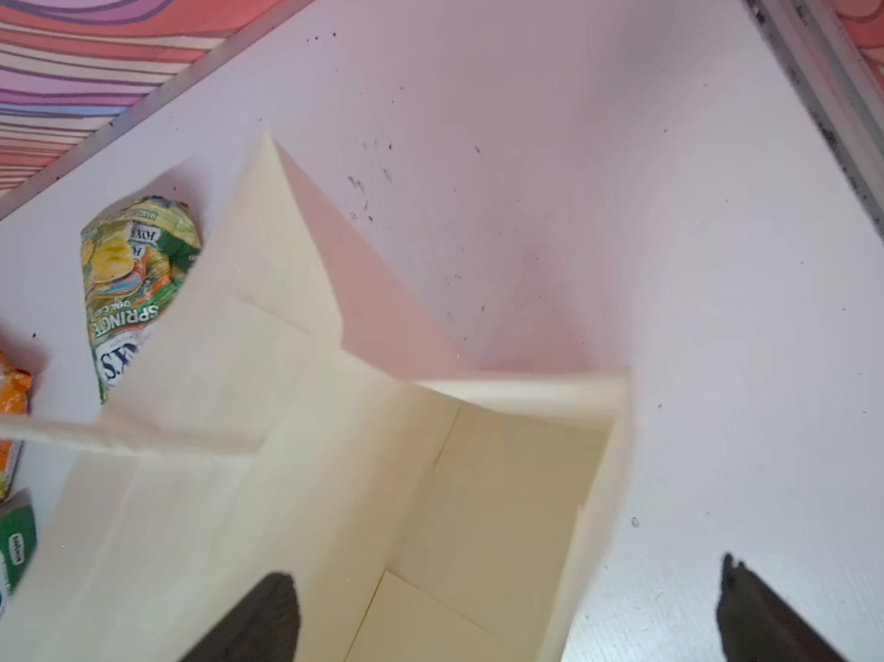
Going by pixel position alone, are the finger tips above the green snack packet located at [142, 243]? no
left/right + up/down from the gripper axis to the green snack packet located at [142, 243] 27.4 cm to the left, 4.8 cm down
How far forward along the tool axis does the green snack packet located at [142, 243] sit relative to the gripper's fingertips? roughly 31.6 cm
